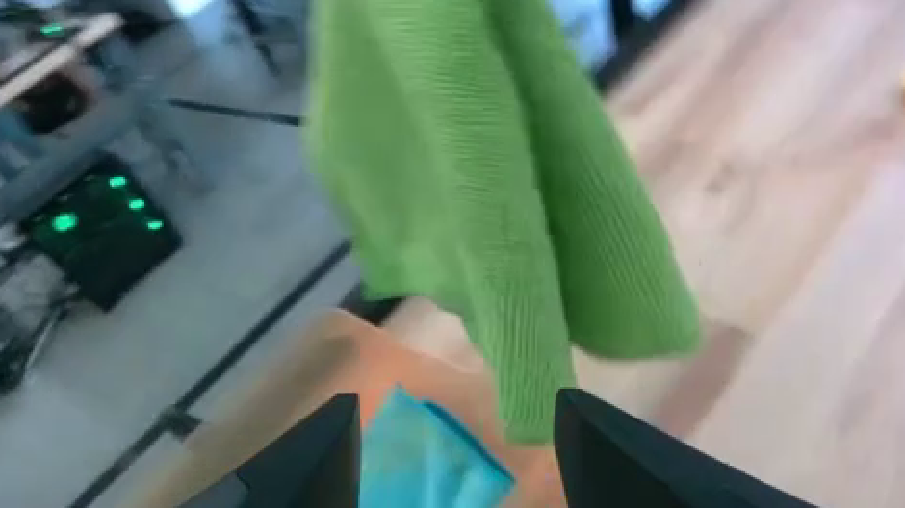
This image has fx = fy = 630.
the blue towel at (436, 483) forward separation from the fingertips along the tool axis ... 173mm
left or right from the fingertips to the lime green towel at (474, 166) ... right
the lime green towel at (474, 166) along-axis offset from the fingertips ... 70mm
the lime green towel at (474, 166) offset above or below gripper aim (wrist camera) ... up 35mm
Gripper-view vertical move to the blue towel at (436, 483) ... down
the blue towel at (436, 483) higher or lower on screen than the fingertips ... lower
